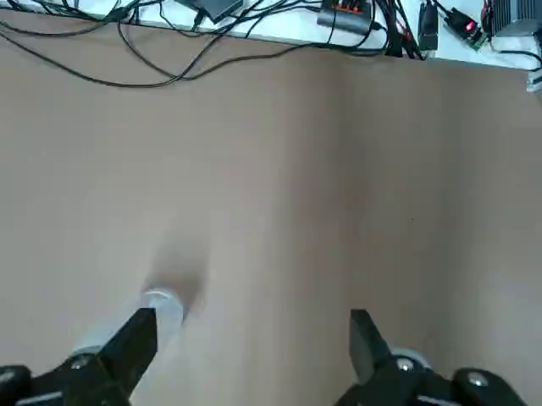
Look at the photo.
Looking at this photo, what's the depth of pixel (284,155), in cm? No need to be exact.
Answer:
Roughly 59 centimeters.
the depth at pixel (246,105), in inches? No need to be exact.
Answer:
Its depth is about 23 inches.
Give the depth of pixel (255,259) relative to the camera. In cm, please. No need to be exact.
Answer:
It's 59 centimeters away.
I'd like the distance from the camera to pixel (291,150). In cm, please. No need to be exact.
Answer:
Somewhere near 59 centimeters.
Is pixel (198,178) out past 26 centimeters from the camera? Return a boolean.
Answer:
True
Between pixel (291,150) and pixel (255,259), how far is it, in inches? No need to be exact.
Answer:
Close to 8 inches.
